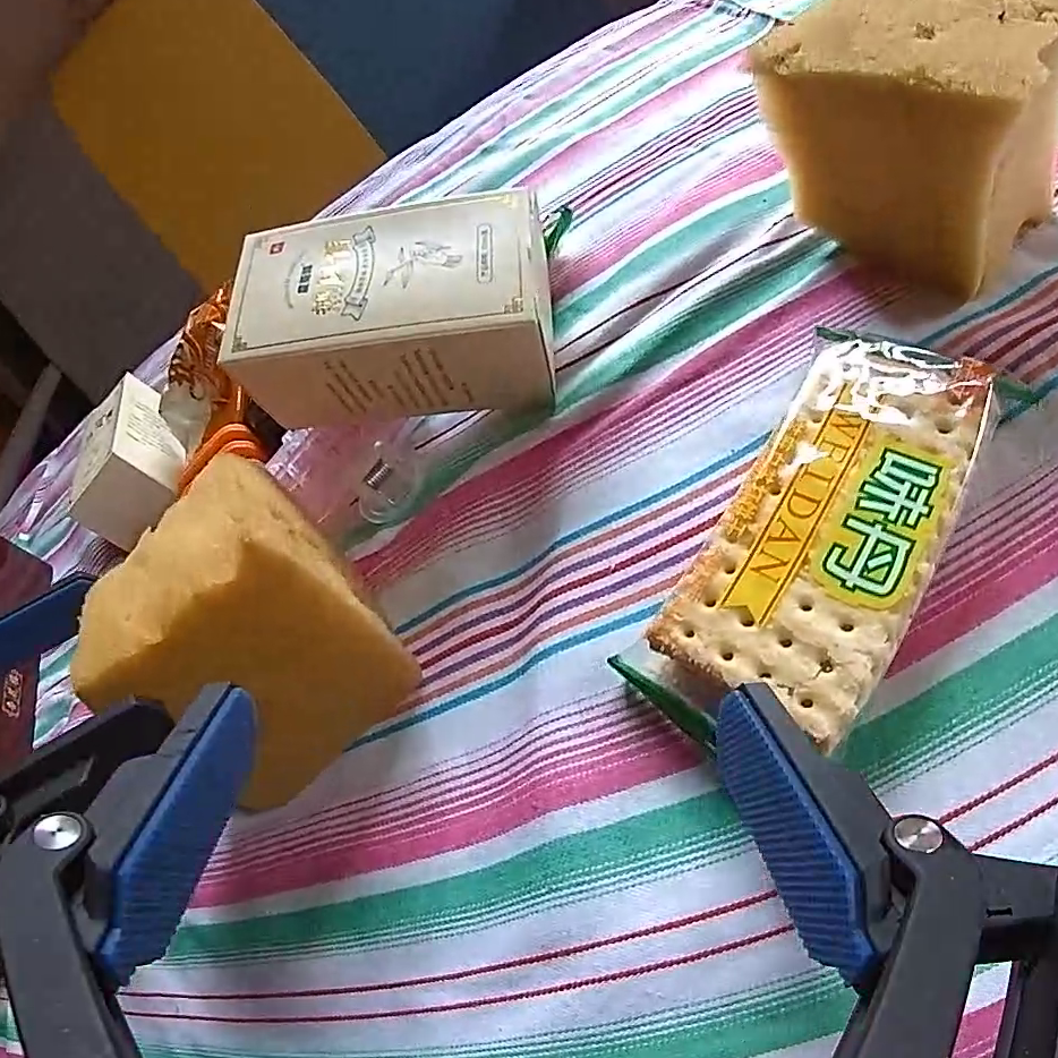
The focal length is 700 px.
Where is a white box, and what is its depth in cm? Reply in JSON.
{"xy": [395, 313], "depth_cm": 18.6}
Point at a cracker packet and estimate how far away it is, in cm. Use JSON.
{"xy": [804, 589], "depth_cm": 12.3}
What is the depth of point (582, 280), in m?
0.247
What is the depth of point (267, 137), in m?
0.872
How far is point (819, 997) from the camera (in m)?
0.091
